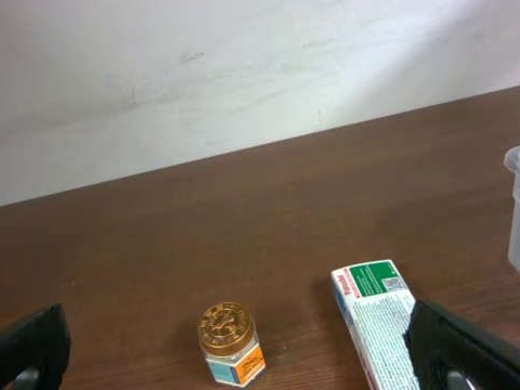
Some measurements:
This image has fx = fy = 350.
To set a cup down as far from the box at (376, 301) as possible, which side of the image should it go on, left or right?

left

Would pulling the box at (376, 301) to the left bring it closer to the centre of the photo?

yes

